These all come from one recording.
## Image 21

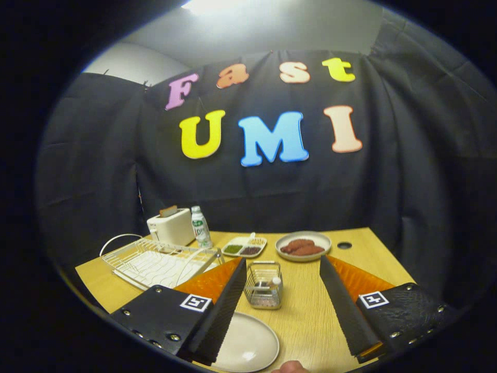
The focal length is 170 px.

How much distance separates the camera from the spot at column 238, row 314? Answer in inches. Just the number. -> 9.4
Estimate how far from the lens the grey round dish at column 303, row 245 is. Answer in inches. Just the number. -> 20.2
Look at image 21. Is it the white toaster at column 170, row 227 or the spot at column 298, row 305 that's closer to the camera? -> spot at column 298, row 305
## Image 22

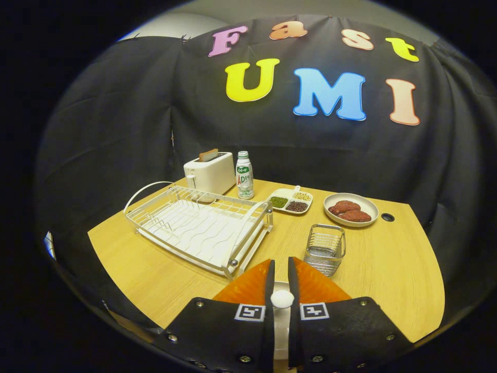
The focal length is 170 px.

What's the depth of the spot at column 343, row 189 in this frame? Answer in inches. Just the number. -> 28.0
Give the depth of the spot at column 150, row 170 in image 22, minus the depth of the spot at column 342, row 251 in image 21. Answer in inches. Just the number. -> 18.6
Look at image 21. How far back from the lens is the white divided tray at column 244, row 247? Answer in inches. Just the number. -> 23.0
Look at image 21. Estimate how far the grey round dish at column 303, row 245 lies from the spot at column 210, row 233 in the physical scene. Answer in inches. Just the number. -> 18.5
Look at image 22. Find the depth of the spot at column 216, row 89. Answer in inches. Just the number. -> 30.6
